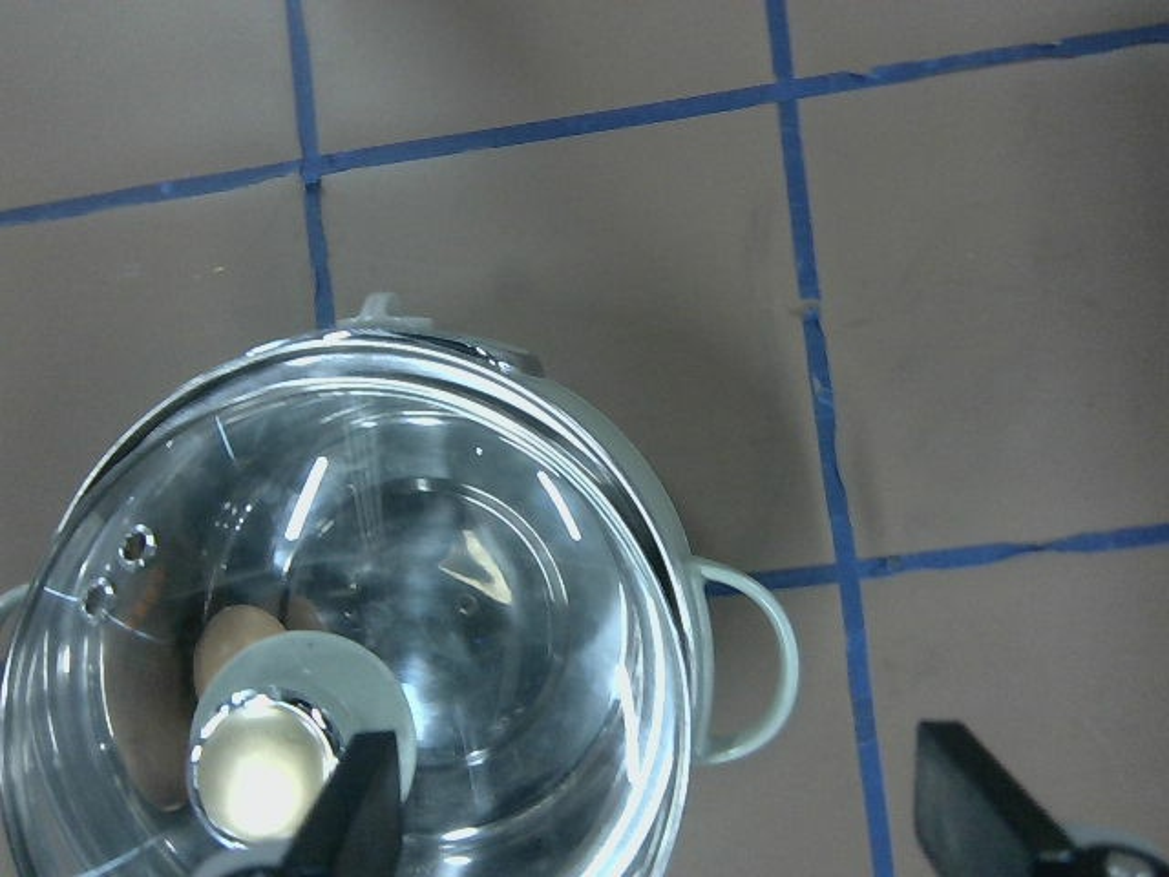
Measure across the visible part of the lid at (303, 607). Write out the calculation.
Actual span: about 22.9 cm
Opposite edges: (28, 607), (667, 607)
Apparent span = 667 - 28 = 639 px
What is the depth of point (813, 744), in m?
0.412
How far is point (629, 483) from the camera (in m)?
0.290
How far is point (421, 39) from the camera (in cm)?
43.3
